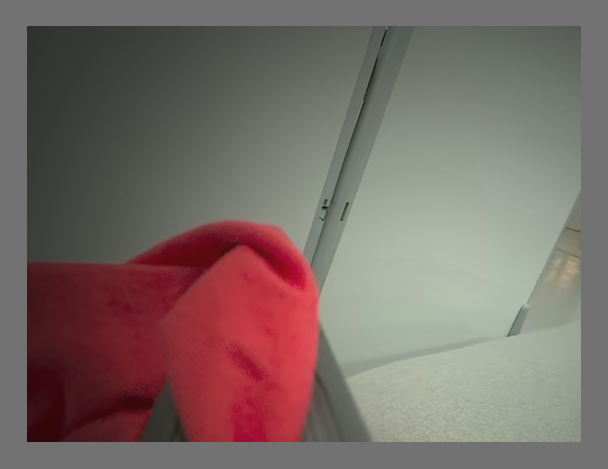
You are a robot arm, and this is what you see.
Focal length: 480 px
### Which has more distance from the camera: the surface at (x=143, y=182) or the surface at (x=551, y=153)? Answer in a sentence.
Ranking the surface at (x=551, y=153) and the surface at (x=143, y=182) by depth, the farther comes out as the surface at (x=551, y=153).

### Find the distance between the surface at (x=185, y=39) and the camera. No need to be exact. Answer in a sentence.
From where the picture was taken, the surface at (x=185, y=39) is about 52 cm away.

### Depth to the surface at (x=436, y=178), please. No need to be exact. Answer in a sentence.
From the viewpoint of this photo, the surface at (x=436, y=178) is 96 cm away.

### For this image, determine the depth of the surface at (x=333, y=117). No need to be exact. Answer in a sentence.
Seen from the camera, the surface at (x=333, y=117) lies at a depth of 73 cm.

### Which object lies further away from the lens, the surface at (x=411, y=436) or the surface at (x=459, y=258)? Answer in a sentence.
Depth comparison of the surface at (x=411, y=436) and the surface at (x=459, y=258): the farther is the surface at (x=459, y=258).

